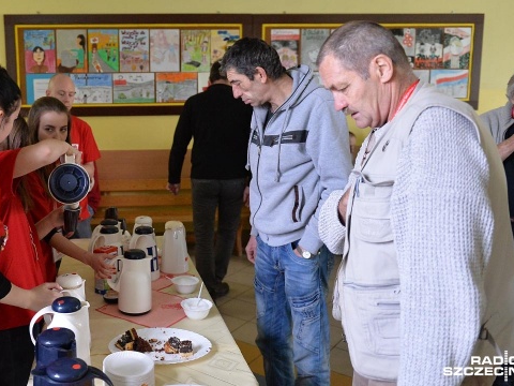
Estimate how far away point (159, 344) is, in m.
1.556
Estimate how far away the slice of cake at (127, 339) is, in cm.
154.2
